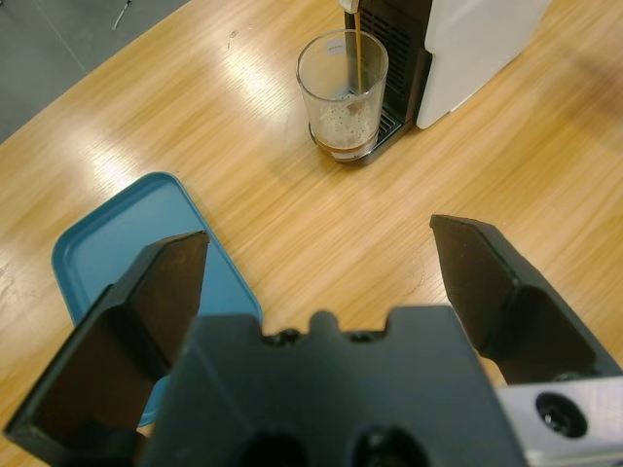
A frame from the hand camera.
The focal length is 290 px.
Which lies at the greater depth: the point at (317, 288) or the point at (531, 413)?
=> The point at (317, 288)
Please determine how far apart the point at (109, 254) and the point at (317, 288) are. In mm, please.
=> 243 mm
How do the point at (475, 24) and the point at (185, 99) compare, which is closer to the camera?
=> The point at (475, 24)
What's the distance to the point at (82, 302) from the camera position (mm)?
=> 317 mm
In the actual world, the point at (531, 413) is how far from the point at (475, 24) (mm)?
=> 285 mm
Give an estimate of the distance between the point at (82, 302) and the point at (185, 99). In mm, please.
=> 277 mm
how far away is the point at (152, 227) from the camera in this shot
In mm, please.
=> 331 mm
